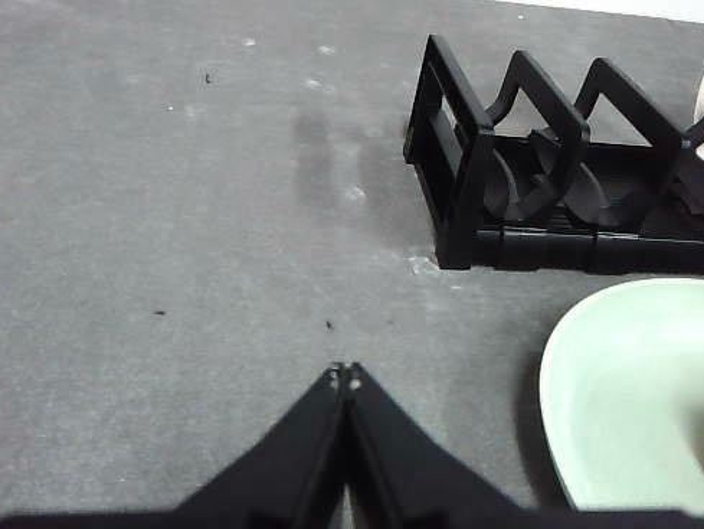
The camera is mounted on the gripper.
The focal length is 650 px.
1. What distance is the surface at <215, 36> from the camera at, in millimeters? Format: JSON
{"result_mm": 528}
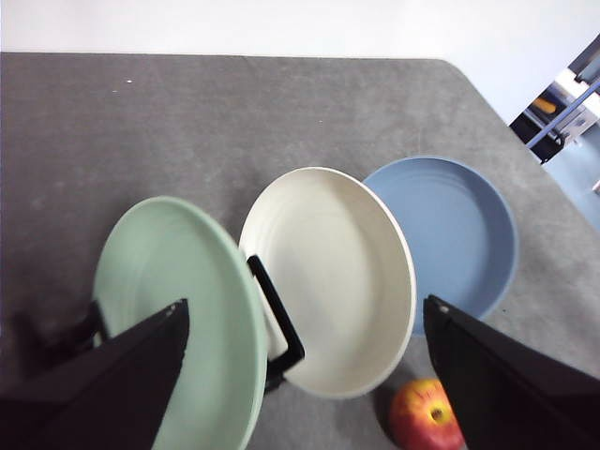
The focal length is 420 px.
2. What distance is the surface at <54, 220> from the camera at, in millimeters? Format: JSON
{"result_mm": 439}
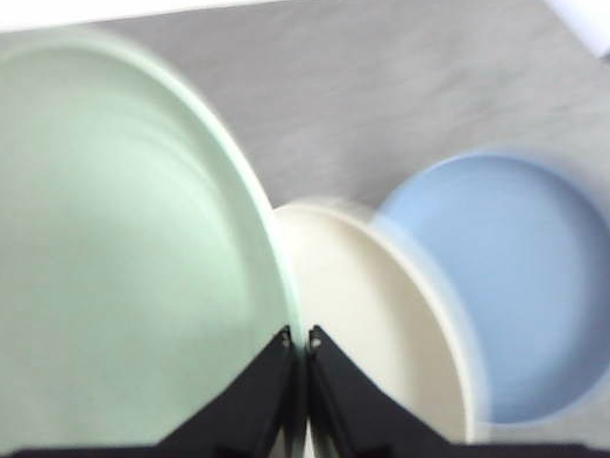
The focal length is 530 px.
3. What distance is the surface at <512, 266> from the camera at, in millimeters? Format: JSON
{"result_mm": 395}
